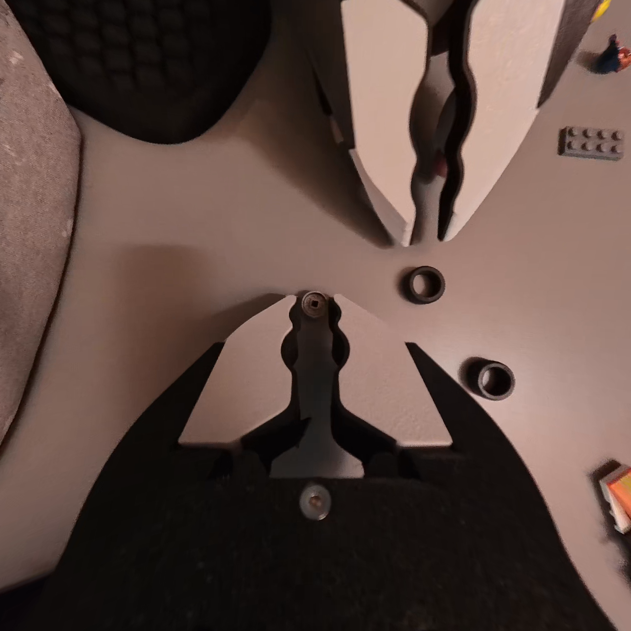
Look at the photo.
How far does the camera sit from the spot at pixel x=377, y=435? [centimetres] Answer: ~7 cm
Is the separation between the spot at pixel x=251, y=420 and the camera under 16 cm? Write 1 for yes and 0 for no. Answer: 1
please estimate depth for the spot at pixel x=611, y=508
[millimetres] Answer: ~139 mm
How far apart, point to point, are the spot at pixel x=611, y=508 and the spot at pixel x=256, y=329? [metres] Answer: ~0.21 m
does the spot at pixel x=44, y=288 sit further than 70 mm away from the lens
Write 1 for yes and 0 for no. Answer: 1
